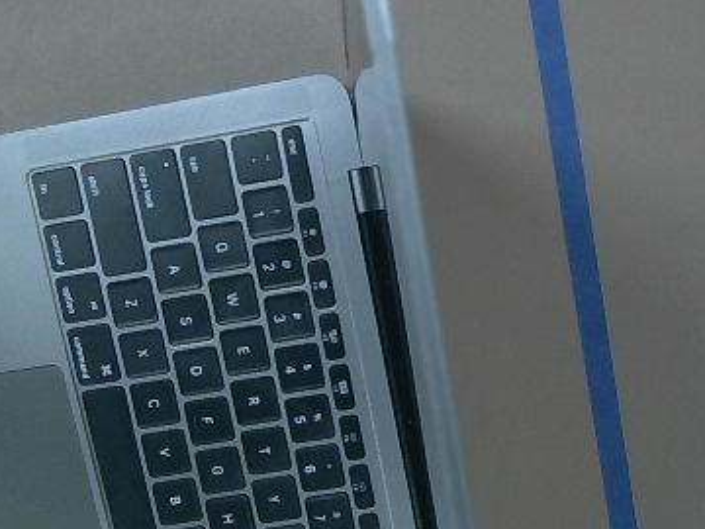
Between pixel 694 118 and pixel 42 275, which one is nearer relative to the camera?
pixel 694 118

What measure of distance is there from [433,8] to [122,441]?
0.193 m

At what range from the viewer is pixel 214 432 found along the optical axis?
0.336 m

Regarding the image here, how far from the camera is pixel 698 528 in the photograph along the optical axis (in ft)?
1.064

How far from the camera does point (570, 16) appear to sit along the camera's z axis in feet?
1.030

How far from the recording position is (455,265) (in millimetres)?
332

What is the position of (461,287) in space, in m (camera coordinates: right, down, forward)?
(0.040, 0.008, 0.332)

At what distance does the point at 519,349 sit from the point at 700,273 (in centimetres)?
7.0

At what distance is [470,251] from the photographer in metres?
0.330

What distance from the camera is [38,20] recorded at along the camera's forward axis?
1.144ft

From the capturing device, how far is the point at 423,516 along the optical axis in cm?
32.7

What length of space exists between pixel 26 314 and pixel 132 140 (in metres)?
0.076

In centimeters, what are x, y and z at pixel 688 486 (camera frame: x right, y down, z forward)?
(12.5, 8.3, 32.3)

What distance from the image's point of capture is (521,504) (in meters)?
0.337

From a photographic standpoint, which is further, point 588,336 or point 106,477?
point 106,477

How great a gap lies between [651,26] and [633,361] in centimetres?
11.8

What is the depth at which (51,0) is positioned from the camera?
34.7 centimetres

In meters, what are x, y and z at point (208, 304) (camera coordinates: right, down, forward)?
(-0.051, 0.015, 0.332)

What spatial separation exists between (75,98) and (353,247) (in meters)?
0.116

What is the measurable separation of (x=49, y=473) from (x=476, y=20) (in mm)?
229
